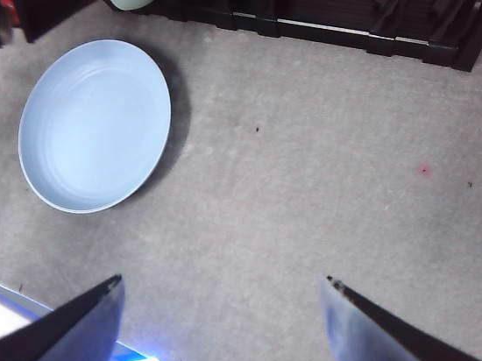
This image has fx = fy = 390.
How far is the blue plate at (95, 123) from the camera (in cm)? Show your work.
Real size ≈ 19.9 cm
Edges: (54, 207), (134, 46)
Size in pixels = √((134 − 54)² + (207 − 46)²) = 180 px
Distance = focal length × real size / size in pixels = 390 × 19.9 / 180 = 43.1 cm
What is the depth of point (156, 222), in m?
0.424
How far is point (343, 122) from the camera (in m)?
0.374
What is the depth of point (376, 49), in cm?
36.7
